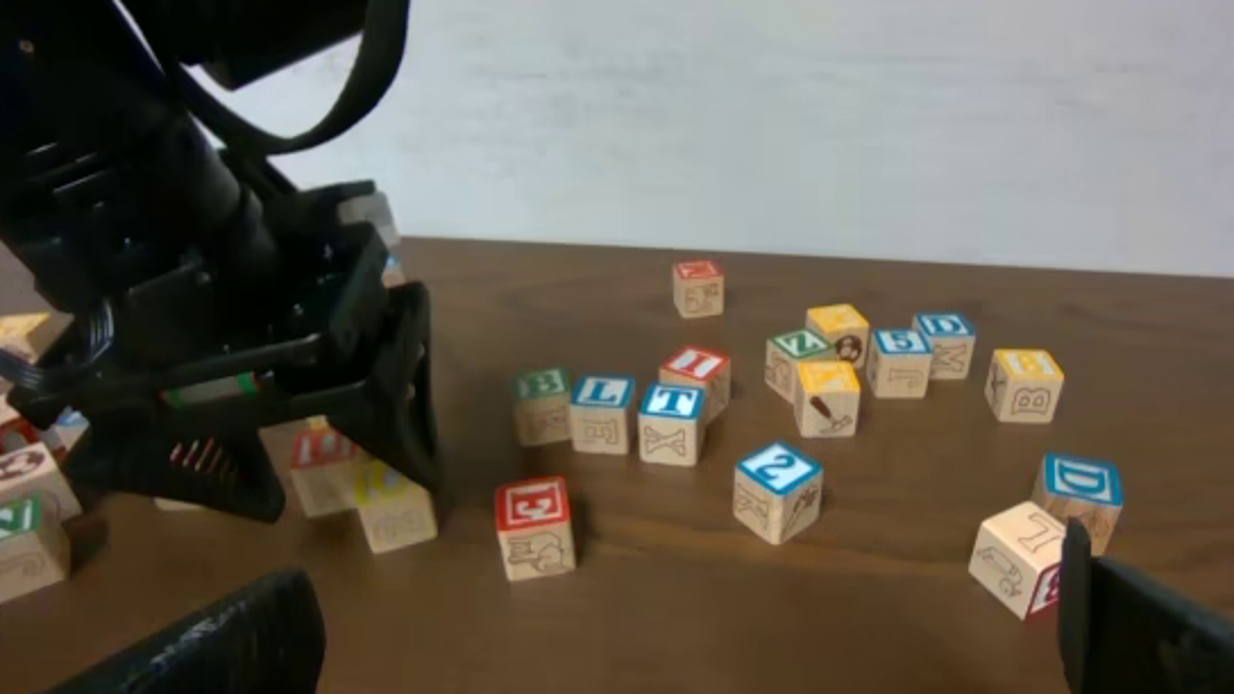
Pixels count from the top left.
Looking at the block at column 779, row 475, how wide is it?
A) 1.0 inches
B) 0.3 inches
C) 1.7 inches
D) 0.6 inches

C) 1.7 inches

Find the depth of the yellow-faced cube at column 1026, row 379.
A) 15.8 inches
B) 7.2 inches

A) 15.8 inches

